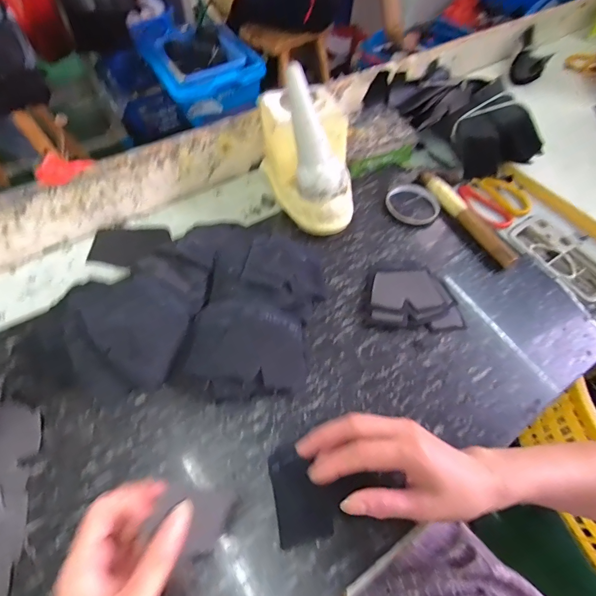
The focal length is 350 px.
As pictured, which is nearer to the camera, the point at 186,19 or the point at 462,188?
the point at 462,188

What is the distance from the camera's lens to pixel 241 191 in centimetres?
56.9

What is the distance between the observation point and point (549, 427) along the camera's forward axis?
2.473 feet

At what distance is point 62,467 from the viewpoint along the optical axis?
334mm

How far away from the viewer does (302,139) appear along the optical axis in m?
0.410

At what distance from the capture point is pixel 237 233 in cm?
44.9

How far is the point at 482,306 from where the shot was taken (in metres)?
0.456

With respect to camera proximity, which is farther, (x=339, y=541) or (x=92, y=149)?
(x=92, y=149)

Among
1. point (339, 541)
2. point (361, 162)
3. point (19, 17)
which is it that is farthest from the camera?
point (19, 17)

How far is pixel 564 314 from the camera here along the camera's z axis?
0.459m

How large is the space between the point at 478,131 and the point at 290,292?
0.452m

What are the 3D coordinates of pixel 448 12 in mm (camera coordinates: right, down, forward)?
(881, -1685, 1989)

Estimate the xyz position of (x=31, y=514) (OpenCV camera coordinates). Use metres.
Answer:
(-0.234, 0.188, 0.313)

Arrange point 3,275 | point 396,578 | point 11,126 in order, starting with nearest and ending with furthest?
point 396,578
point 3,275
point 11,126

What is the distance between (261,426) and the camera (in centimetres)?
36.2

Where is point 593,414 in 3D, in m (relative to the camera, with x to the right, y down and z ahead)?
(0.506, 0.198, 0.614)

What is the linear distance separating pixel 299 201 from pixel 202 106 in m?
1.213

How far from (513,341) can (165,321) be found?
1.340 ft

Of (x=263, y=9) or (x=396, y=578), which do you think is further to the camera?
(x=263, y=9)

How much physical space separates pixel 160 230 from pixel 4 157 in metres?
1.470

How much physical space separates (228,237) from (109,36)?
1.548m

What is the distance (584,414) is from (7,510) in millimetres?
817

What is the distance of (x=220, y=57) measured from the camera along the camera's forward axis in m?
1.503
